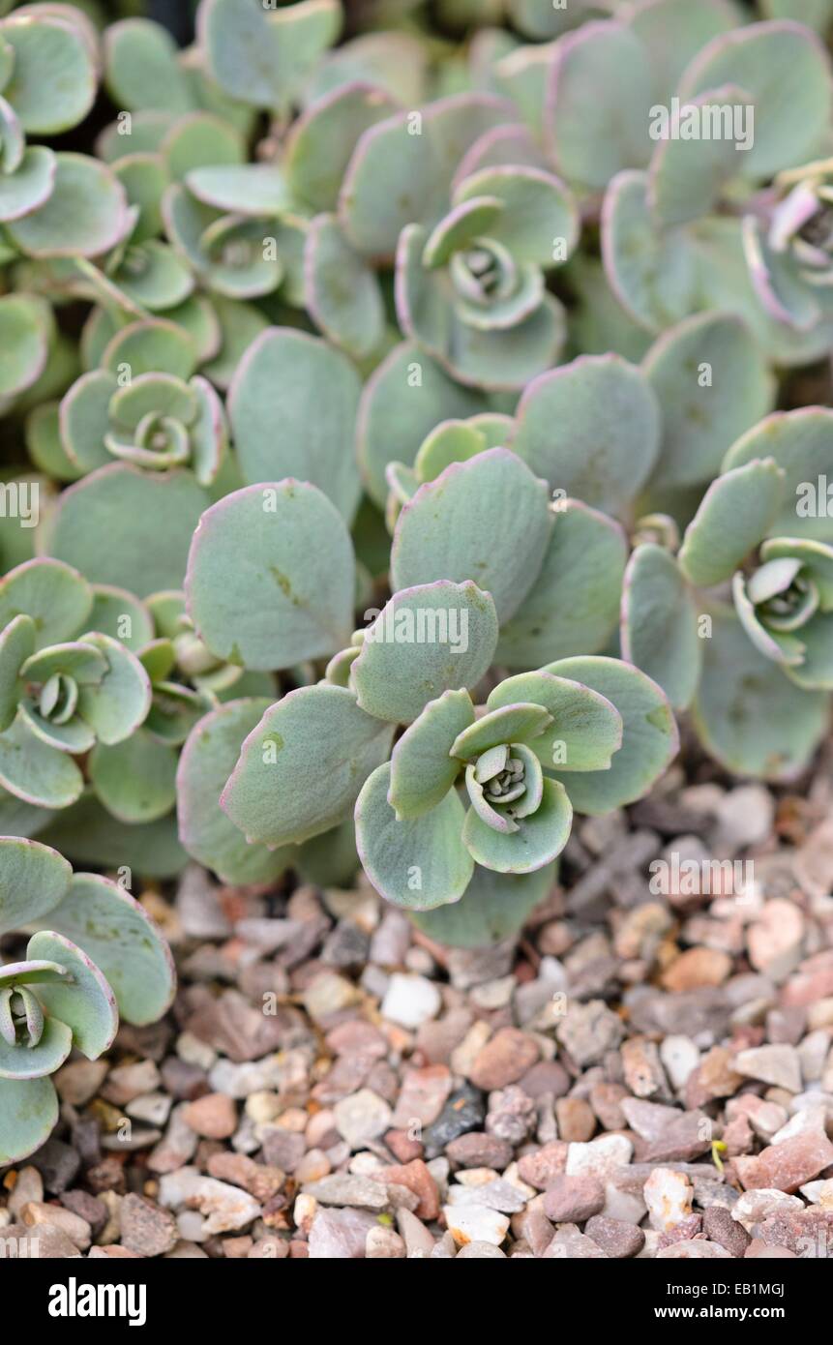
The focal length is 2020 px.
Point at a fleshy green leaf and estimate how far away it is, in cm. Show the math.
Pixel: (298, 414)
Edge pixels: (267, 331), (347, 521)
Size in pixels = √((347 − 267)² + (521 − 331)²) = 206 px
Actual size ≈ 2.8 cm
Distance = focal length × actual size ÷ size in pixels = 2020 × 2.8 ÷ 206 = 27.5 cm
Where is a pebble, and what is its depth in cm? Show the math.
Pixel: (209, 1200)
Edge pixels: (161, 1181), (257, 1217)
Size in pixels = √((257 − 161)² + (1217 − 1181)²) = 103 px
Actual size ≈ 1.3 cm
Distance = focal length × actual size ÷ size in pixels = 2020 × 1.3 ÷ 103 = 25.5 cm
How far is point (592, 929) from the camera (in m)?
0.284
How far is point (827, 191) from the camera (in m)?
0.291
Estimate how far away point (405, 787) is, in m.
0.237
